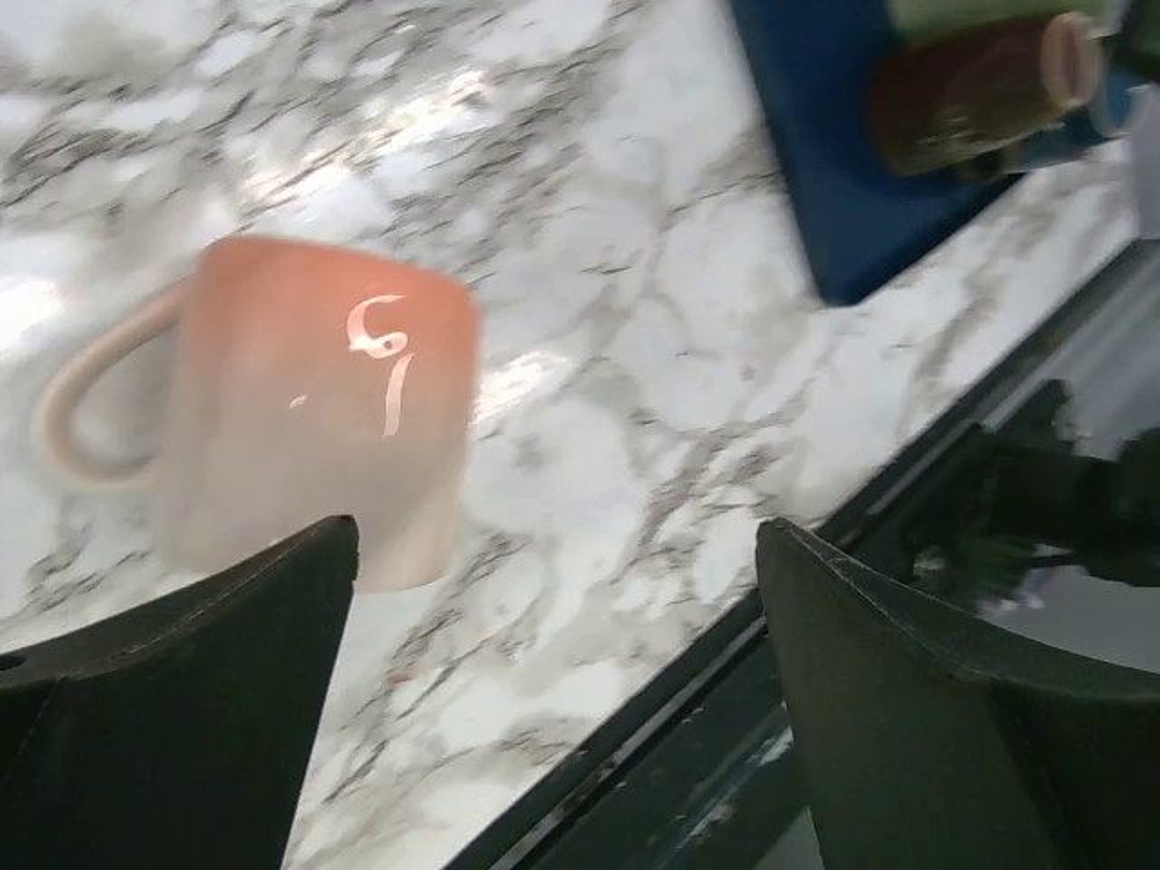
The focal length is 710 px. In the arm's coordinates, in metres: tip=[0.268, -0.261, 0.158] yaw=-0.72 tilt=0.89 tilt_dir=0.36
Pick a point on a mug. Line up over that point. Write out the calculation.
Mug: at (323, 388)
Where the gripper would land: (448, 486)
Gap right in the image ≈ -0.035 m
Gap up in the image ≈ 0.029 m
Image right, in the arm's axes = (cos(yaw), sin(yaw)) = (cos(-0.72), sin(-0.72)) = (0.752, -0.659)
Image up, in the arm's axes = (-sin(yaw), cos(yaw)) = (0.659, 0.752)
Move = gap right × image right + gap up × image up = -0.035 × (0.752, -0.659) + 0.029 × (0.659, 0.752) = (-0.007, 0.045) m
New position = tip + move = (0.268, -0.261) + (-0.007, 0.045) = (0.261, -0.216) m
Distance to move = √((-0.007)² + 0.045²) = 0.046 m
Lined up to begin with (within 0.02 m)? 0.046 ≥ 0.02, so no
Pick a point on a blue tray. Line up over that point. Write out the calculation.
Blue tray: at (867, 222)
Where the gripper would land: (448, 486)
Gap right in the image ≈ 0.272 m
Gap up in the image ≈ 0.112 m
Image right, in the arm's axes = (cos(yaw), sin(yaw)) = (cos(-0.72), sin(-0.72)) = (0.752, -0.659)
Image up, in the arm's axes = (-sin(yaw), cos(yaw)) = (0.659, 0.752)
Move = gap right × image right + gap up × image up = 0.272 × (0.752, -0.659) + 0.112 × (0.659, 0.752) = (0.278, -0.095) m
New position = tip + move = (0.268, -0.261) + (0.278, -0.095) = (0.546, -0.356) m
Distance to move = √(0.278² + (-0.095)²) = 0.294 m
Lined up to begin with (within 0.02 m)? 0.294 ≥ 0.02, so no
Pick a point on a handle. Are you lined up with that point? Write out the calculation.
Handle: at (95, 475)
Where the gripper would land: (448, 486)
Gap right in the image ≈ -0.091 m
Gap up in the image ≈ 0.000 m
Image right, in the arm's axes = (cos(yaw), sin(yaw)) = (cos(-0.72), sin(-0.72)) = (0.752, -0.659)
Image up, in the arm's axes = (-sin(yaw), cos(yaw)) = (0.659, 0.752)
Move = gap right × image right + gap up × image up = -0.091 × (0.752, -0.659) + 0.000 × (0.659, 0.752) = (-0.068, 0.060) m
New position = tip + move = (0.268, -0.261) + (-0.068, 0.060) = (0.200, -0.201) m
Distance to move = √((-0.068)² + 0.060²) = 0.091 m
Lined up (within 0.02 m)? 0.091 ≥ 0.02, so no
